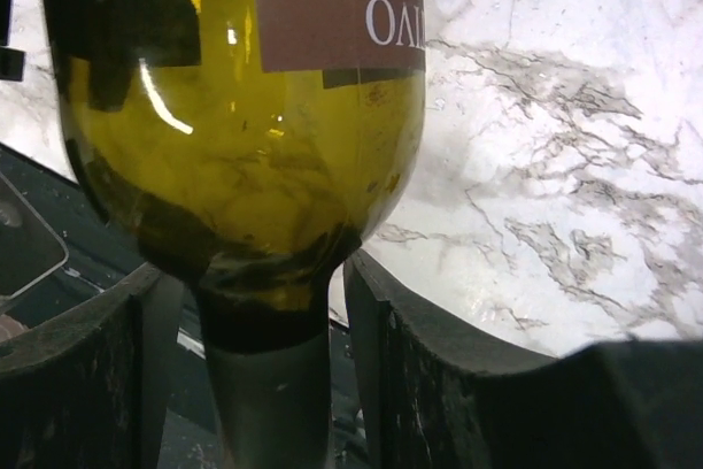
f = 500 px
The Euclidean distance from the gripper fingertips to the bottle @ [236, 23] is 9 centimetres.
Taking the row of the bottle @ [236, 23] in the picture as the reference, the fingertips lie below it.
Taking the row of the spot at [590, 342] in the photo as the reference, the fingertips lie above it.
